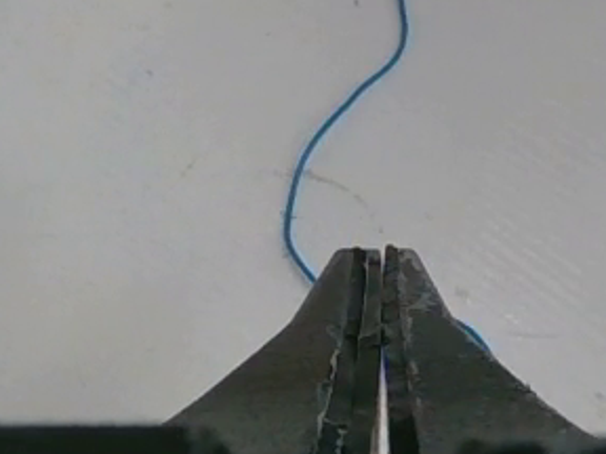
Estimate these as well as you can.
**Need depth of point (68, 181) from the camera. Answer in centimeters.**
30.1

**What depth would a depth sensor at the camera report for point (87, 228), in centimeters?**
29.6

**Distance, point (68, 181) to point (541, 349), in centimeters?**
16.0

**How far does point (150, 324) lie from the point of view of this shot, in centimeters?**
28.6

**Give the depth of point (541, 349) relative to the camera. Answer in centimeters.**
28.5

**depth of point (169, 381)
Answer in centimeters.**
28.0

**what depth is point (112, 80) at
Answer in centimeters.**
31.3

